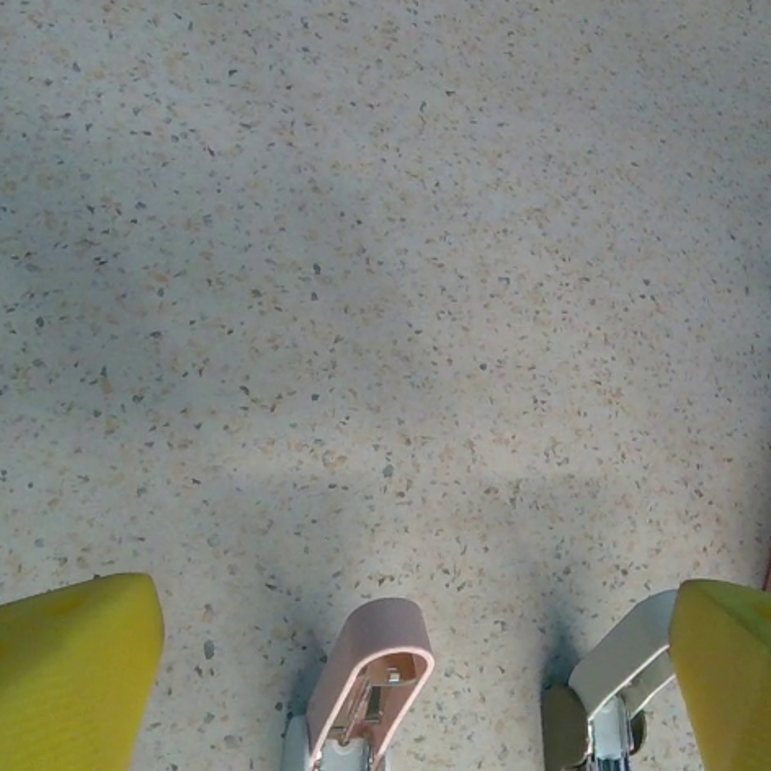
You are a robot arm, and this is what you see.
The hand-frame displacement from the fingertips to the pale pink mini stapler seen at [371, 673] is 1.1 cm left, 6.8 cm down and 4.2 cm forward.
